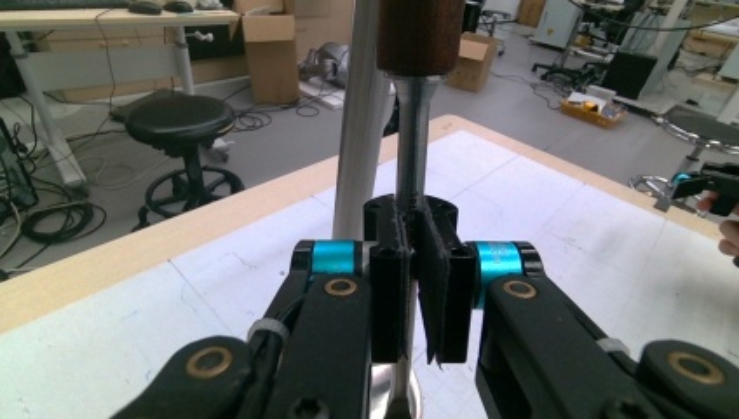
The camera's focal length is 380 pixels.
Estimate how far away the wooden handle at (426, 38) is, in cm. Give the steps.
True size ≈ 1.9 cm
Endpoints: (379, 38), (459, 38)
Size in pixels = 459 − 379 = 80 px
Distance = focal length × true size / size in pixels = 380 × 1.9 / 80 = 9.0 cm
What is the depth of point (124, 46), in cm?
163.6
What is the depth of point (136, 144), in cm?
185.7
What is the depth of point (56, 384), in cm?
28.8
